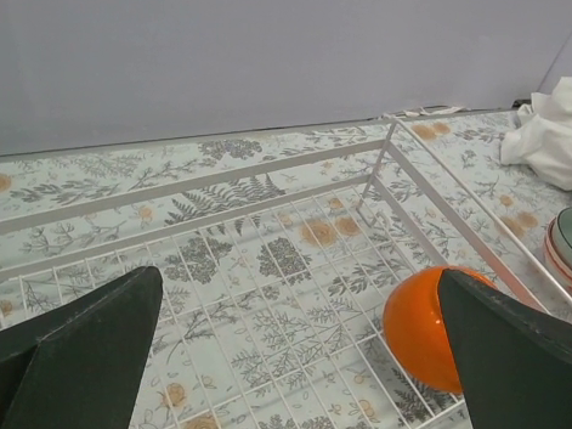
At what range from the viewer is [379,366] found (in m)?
0.444

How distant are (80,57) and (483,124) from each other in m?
0.605

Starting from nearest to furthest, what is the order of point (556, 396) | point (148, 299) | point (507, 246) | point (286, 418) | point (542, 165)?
1. point (556, 396)
2. point (148, 299)
3. point (286, 418)
4. point (507, 246)
5. point (542, 165)

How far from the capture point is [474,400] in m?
0.119

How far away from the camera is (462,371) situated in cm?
12.9

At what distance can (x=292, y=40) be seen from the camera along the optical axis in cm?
60.7

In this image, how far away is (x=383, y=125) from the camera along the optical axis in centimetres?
72.3

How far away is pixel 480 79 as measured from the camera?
0.796 metres

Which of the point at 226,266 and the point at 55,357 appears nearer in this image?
the point at 55,357

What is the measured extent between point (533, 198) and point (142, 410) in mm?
574

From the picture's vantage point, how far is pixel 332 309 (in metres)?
0.479

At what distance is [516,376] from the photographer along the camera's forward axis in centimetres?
9.5

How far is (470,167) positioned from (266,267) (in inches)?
14.49

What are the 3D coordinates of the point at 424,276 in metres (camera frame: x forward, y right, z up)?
(0.411, 0.121, -0.054)

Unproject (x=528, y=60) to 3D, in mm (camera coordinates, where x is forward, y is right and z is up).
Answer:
(801, 417, 265)

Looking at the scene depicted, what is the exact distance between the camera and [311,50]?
0.630 metres

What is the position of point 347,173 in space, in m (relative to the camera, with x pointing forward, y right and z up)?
(0.630, 0.082, 0.054)

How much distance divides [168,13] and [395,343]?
1.365 ft

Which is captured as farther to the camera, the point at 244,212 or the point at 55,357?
the point at 244,212

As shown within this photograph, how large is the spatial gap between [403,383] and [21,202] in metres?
0.429

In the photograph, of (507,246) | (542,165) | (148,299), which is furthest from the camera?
(542,165)

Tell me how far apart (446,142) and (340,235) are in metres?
0.283

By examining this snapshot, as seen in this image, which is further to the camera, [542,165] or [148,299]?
[542,165]
